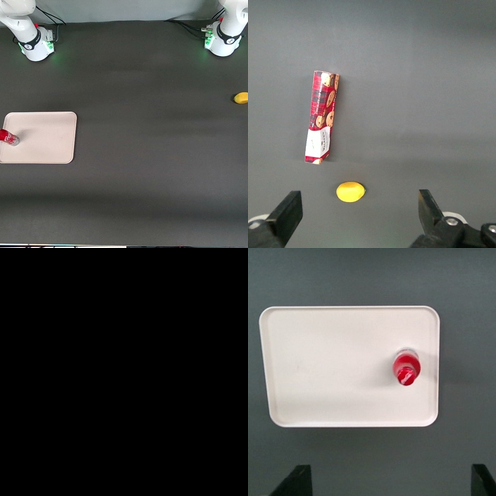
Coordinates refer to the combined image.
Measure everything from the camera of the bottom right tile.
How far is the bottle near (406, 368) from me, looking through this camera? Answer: 436 mm.
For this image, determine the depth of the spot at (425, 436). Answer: 626 mm.
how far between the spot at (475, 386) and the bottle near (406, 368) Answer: 239 mm.
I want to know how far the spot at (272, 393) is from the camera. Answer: 643 mm.
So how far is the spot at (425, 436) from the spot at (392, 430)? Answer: 78 mm.
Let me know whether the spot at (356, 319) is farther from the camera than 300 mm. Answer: Yes.
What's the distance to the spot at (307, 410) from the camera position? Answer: 643 mm.
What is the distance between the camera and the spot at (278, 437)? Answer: 663 mm.
